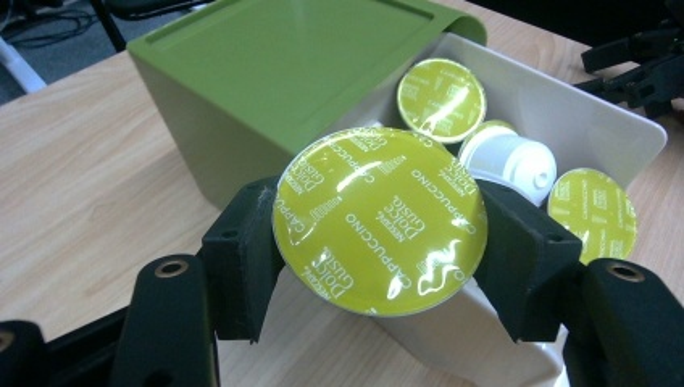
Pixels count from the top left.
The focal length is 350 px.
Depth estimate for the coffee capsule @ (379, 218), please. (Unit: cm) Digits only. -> 7.7
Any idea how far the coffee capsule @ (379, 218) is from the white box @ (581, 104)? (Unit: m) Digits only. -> 0.165
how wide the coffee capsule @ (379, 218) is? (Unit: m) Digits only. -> 0.050
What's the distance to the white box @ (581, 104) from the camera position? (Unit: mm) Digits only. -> 181
